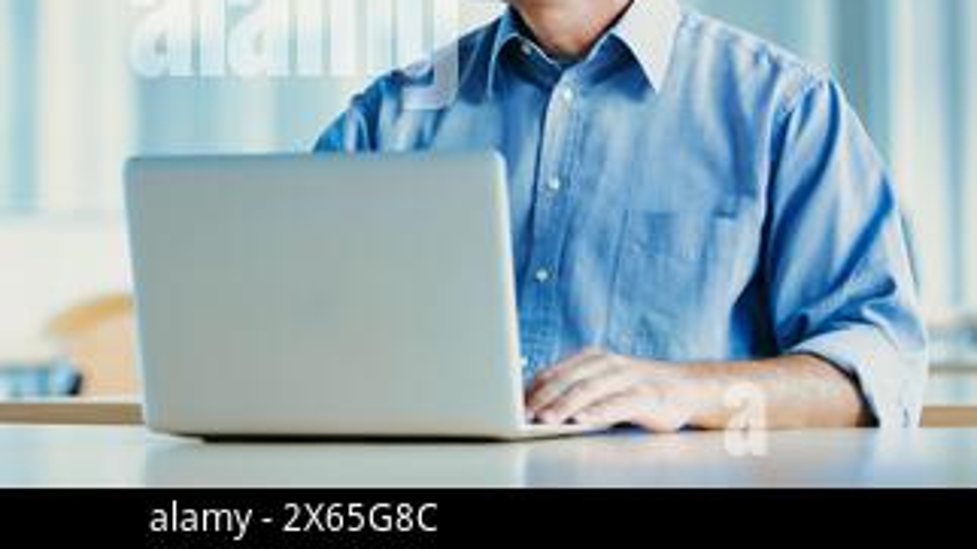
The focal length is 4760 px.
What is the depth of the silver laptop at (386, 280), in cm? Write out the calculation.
Opposite edges: (155, 431), (591, 431)
Real size ≈ 33.4 cm
Apparent size = 591 - 155 = 436 px
Distance = focal length · real size / apparent size = 4760 · 33.4 / 436 = 364.6 cm
